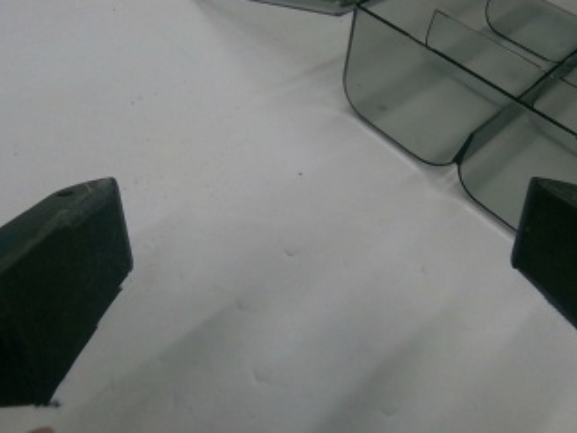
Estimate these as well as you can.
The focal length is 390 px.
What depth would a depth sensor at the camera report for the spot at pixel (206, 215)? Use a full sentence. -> The depth at the spot at pixel (206, 215) is 13.7 centimeters.
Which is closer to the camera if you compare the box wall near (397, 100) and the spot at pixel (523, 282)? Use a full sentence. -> From the camera's viewpoint, the closer of the box wall near (397, 100) and the spot at pixel (523, 282) is the spot at pixel (523, 282).
